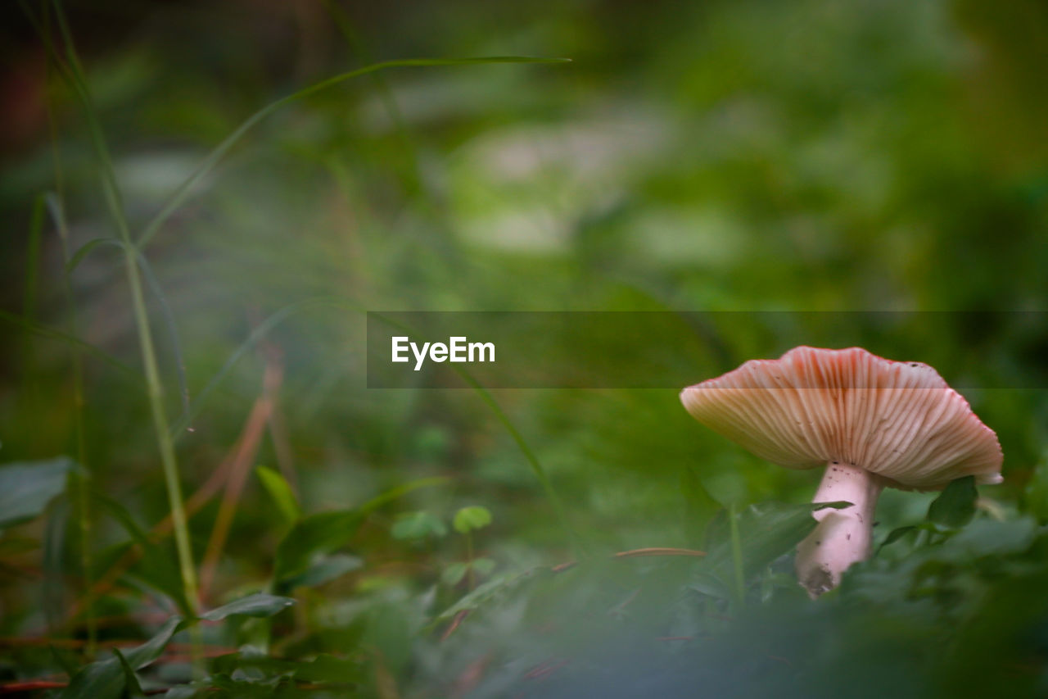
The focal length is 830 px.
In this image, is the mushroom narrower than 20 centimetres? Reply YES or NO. YES
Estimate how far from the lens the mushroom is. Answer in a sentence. The mushroom appears at a camera distance of 17.6 centimetres.
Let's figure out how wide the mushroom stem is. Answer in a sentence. The true width of the mushroom stem is 1.4 centimetres.
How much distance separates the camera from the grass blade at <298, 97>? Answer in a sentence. Seen from the camera, the grass blade at <298, 97> lies at a depth of 19.3 centimetres.
